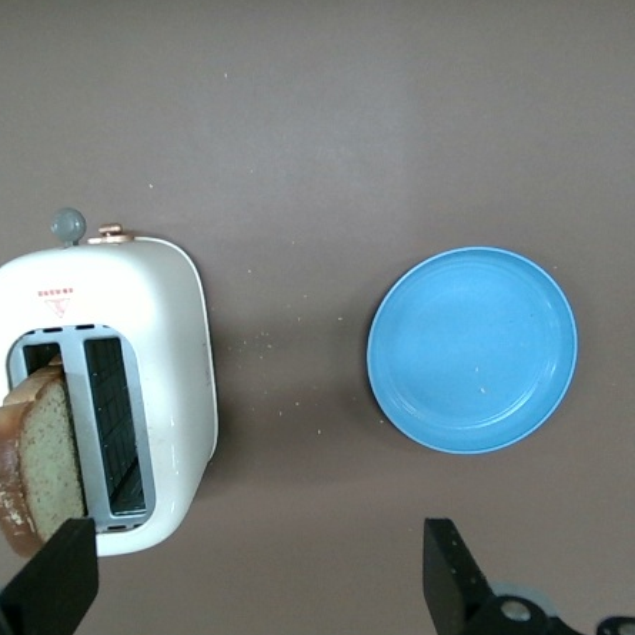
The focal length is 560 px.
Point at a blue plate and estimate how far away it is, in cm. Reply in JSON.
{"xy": [474, 336], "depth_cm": 53.2}
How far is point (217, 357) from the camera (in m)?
0.539
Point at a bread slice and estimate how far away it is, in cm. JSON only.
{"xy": [30, 448], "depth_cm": 32.7}
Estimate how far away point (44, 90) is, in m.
0.496
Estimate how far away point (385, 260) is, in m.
0.526
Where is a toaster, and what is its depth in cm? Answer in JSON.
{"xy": [113, 306], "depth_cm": 36.4}
